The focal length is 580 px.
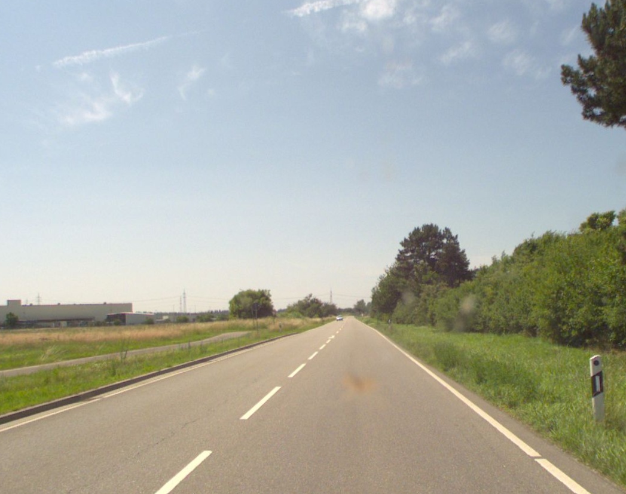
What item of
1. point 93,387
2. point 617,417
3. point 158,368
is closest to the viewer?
point 617,417

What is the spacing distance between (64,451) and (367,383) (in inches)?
272

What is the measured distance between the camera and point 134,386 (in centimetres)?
1432

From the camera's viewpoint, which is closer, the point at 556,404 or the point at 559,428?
the point at 559,428

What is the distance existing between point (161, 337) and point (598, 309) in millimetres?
33415

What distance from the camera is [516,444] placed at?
6.32m

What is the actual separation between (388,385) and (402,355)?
29.4 feet

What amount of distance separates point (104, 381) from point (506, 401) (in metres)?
10.6

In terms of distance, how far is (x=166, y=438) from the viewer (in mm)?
7502

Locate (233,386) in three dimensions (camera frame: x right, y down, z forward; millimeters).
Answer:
(-1781, 3174, 13139)

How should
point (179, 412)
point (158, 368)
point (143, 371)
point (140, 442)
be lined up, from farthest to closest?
1. point (158, 368)
2. point (143, 371)
3. point (179, 412)
4. point (140, 442)

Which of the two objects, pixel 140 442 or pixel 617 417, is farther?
pixel 140 442

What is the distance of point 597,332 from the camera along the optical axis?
17.0 m

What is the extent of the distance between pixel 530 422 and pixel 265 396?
5.25 meters

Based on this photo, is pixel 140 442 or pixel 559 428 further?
pixel 140 442

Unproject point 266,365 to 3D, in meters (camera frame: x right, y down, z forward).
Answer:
(-1.45, 3.82, 18.51)

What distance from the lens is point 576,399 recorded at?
25.4 feet

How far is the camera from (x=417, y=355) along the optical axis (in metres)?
20.4

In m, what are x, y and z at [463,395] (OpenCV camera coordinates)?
(2.74, 2.66, 10.15)

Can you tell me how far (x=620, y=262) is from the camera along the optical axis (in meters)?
14.0

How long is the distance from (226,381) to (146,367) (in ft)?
17.8

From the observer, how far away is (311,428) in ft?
24.9

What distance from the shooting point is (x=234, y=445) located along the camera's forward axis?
6789 millimetres
